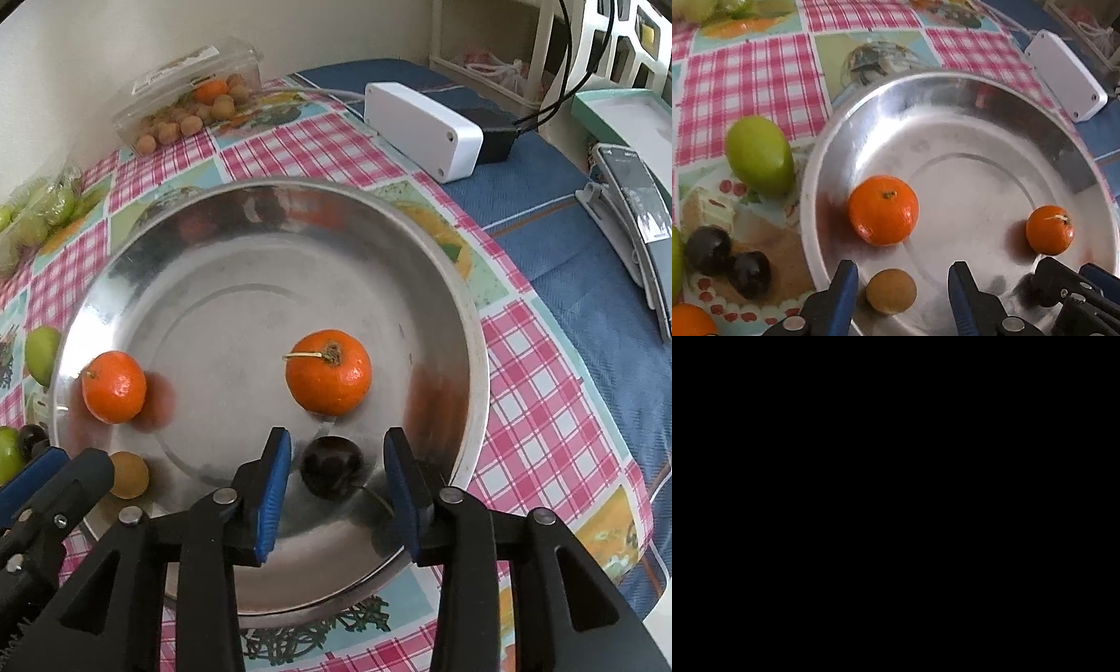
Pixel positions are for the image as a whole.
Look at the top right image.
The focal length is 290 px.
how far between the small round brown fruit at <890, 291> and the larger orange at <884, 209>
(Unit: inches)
1.7 inches
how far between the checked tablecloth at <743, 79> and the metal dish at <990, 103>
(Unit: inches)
8.3 inches
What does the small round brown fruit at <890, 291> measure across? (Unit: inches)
1.1 inches
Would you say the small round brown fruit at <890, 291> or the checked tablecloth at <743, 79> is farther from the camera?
the checked tablecloth
